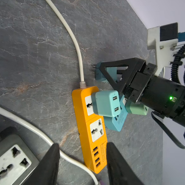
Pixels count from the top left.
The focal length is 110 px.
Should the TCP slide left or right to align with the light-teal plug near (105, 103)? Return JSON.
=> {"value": "right"}
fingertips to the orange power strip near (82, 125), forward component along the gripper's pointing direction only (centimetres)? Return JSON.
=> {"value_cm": 9}
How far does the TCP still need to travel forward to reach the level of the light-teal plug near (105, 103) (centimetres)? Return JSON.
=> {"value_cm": 9}
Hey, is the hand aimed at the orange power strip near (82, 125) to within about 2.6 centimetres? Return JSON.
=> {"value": false}
